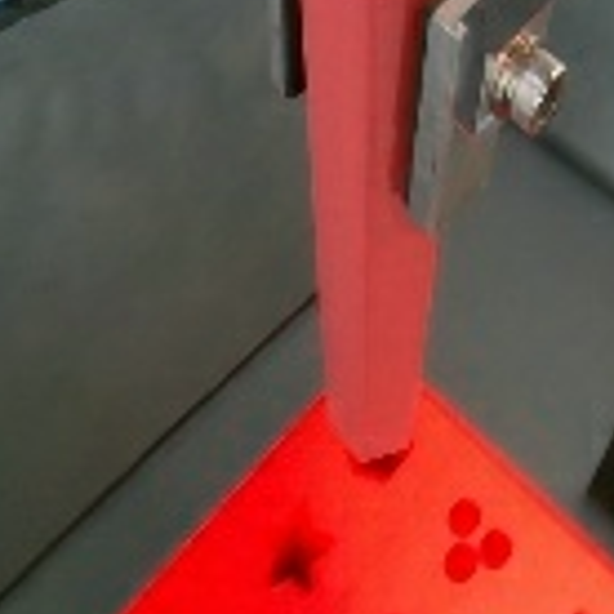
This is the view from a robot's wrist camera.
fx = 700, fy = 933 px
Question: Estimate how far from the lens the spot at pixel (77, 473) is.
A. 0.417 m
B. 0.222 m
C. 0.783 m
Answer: A. 0.417 m

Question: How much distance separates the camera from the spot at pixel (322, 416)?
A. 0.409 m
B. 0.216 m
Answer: A. 0.409 m

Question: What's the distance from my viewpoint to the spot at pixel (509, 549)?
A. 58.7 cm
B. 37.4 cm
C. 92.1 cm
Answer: B. 37.4 cm

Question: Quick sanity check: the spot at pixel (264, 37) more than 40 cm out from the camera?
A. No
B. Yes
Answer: B. Yes

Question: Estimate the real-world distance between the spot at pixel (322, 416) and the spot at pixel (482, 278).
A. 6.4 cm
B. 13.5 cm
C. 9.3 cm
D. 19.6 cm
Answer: D. 19.6 cm

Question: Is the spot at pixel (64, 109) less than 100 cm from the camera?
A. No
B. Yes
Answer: B. Yes

